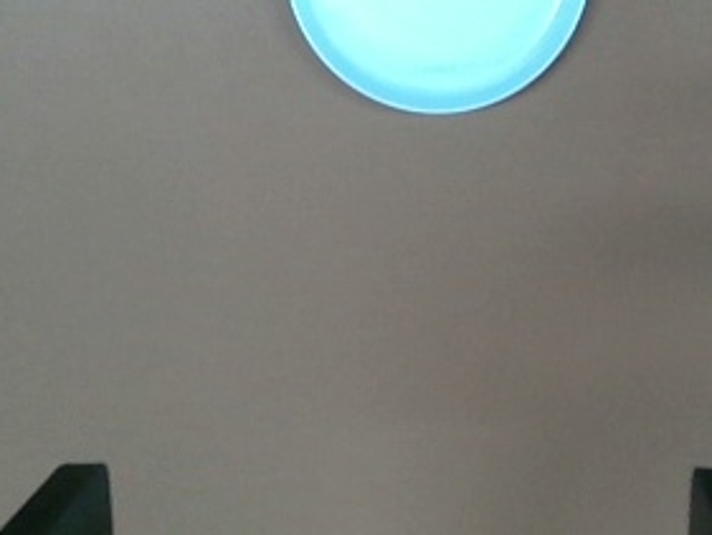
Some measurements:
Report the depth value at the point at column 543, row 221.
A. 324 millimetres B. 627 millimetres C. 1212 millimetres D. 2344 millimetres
B
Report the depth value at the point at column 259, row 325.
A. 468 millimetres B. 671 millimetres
B
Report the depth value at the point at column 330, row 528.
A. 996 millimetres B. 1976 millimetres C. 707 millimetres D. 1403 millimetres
C
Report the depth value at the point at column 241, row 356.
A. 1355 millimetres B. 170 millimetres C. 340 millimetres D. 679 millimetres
D
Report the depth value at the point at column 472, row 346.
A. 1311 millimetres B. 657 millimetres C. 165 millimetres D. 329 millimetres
B
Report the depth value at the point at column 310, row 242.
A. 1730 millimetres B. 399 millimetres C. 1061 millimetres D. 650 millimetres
D
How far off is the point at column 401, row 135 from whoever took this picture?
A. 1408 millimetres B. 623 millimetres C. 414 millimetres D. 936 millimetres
B
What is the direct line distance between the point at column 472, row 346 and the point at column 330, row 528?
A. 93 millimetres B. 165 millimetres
B
